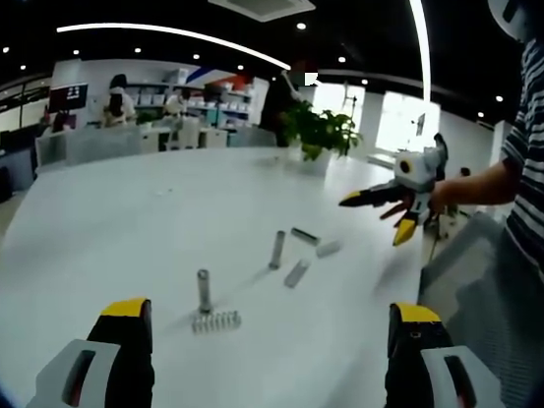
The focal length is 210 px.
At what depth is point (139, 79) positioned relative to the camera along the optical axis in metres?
3.37

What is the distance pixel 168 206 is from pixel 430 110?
5.00 meters

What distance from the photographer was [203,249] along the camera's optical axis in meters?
0.31

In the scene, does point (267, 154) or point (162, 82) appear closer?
point (267, 154)

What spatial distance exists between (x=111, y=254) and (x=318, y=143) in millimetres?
838

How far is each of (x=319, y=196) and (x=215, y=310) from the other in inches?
19.47

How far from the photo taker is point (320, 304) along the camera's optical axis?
23.4cm

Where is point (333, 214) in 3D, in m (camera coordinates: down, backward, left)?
(0.027, -0.510, -0.157)

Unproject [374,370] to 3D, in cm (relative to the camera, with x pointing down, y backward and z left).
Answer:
(17.0, -14.2, -10.5)

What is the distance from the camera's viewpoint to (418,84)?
298.0 cm

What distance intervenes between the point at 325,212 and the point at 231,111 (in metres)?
5.08

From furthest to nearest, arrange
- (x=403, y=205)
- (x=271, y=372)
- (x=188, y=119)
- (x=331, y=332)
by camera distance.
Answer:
(x=188, y=119), (x=403, y=205), (x=331, y=332), (x=271, y=372)

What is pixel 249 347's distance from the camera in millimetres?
168

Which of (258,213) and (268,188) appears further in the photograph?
(268,188)

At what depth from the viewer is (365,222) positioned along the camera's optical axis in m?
0.49

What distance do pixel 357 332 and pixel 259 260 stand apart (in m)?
0.18

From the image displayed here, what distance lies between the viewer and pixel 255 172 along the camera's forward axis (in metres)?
0.79

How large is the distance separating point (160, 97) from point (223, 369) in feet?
16.98

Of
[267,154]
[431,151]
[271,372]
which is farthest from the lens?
[267,154]

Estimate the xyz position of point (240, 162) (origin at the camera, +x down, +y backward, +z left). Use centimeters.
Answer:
(-19.0, -93.6, 14.5)

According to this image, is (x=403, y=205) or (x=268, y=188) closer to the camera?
(x=403, y=205)

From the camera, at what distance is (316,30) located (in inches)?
105.86

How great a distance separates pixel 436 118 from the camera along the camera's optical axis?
3.14m
